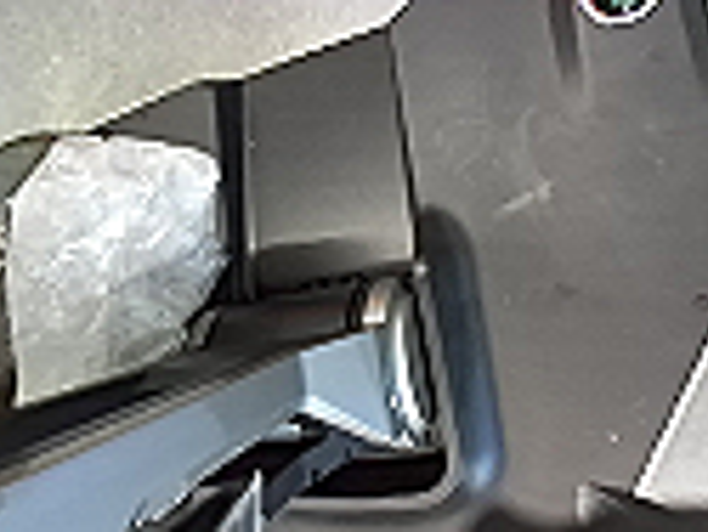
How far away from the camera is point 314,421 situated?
0.909 feet

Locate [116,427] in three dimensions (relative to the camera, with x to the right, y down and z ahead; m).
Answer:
(-0.073, 0.049, 0.156)

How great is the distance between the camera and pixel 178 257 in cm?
41.0

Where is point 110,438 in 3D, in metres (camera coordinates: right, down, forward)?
(-0.072, 0.052, 0.152)

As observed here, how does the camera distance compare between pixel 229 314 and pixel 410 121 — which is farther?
pixel 410 121

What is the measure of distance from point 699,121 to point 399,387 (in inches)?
10.66

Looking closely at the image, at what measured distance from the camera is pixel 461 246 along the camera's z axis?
39.3 centimetres

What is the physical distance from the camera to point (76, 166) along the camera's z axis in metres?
0.320

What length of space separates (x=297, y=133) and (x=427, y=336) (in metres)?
0.269

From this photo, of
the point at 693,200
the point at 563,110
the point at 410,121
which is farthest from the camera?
the point at 410,121

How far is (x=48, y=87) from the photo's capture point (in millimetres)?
949

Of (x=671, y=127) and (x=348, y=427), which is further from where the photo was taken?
(x=671, y=127)

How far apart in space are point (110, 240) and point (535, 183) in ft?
0.993

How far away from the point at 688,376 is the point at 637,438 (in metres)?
0.053

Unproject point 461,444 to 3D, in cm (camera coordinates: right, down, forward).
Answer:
(7.6, 12.7, 36.5)

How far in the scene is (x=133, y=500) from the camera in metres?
0.159

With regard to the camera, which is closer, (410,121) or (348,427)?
(348,427)

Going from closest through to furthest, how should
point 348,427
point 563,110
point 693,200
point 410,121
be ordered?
point 348,427
point 693,200
point 563,110
point 410,121

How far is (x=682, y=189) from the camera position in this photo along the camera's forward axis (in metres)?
0.349

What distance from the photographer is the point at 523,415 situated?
367 mm

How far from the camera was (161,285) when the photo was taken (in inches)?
15.16

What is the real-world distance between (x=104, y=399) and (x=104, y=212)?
0.568 ft

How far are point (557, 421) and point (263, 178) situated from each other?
35.5cm
